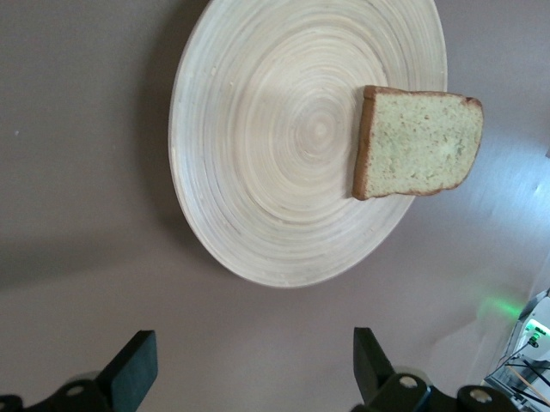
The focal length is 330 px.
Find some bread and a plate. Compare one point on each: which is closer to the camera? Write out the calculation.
Bread: at (421, 136), depth ≈ 34.9 cm
Plate: at (273, 72), depth ≈ 27.0 cm
Compare the depths: 27.0 < 34.9
Answer: plate
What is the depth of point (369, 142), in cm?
33.6
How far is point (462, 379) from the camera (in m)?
0.927
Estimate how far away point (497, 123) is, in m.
0.510
